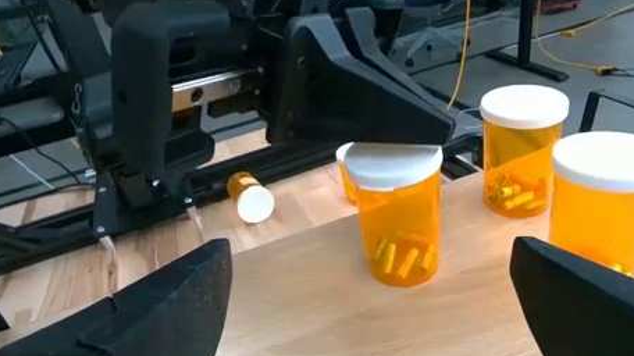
Relative to the jaws, the side-to-side position of the white cap near <609, 162> is 0.101 m right.
Along the tool axis, the white cap near <609, 162> sits beyond the tool tip by 0.080 m.
